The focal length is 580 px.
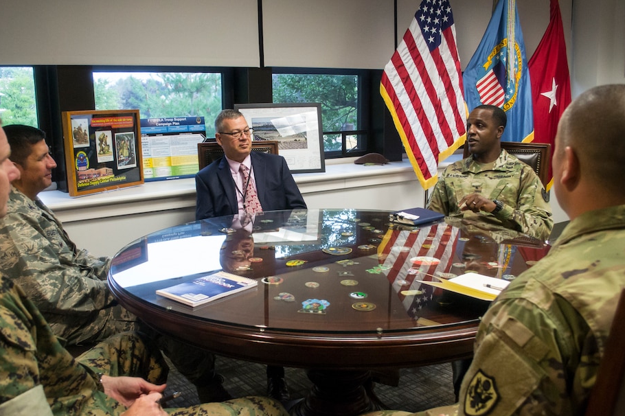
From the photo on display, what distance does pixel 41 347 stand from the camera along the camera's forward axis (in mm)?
1101

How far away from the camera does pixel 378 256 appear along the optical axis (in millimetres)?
2026

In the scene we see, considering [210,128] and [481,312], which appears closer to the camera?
[481,312]

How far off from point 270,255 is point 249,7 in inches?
94.1

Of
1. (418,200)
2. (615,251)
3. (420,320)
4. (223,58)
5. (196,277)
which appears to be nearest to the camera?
(615,251)

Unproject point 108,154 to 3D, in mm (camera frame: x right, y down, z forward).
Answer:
(-1163, -308, 3311)

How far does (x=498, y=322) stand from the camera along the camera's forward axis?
2.94ft

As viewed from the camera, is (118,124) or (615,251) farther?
(118,124)

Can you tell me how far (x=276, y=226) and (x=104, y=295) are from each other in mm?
802

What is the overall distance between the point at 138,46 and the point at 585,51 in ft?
13.6

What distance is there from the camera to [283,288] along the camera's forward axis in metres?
1.67

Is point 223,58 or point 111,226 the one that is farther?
point 223,58

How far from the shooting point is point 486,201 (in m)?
2.74

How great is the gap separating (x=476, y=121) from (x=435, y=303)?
1.75 m

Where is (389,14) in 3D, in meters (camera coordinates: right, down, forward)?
(0.60, -1.52, 4.63)

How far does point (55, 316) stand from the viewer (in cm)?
198

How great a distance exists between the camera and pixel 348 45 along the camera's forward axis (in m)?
4.42

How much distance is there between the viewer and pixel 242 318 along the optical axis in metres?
1.45

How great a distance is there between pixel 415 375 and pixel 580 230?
81.0 inches

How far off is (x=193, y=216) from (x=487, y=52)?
8.81 feet

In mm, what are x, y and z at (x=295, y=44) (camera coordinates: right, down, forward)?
(-120, -1149, 4135)

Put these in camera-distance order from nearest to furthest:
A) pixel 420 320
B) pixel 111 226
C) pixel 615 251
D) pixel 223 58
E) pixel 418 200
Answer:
1. pixel 615 251
2. pixel 420 320
3. pixel 111 226
4. pixel 223 58
5. pixel 418 200

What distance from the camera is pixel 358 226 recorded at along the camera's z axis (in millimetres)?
2531
